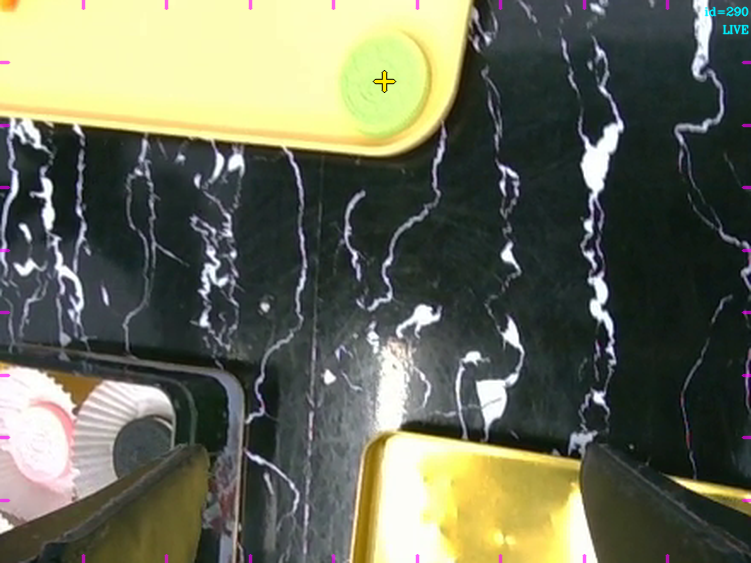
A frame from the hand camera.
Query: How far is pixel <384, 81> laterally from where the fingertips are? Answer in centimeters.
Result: 0.4cm to the left.
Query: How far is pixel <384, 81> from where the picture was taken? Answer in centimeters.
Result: 29.2cm.
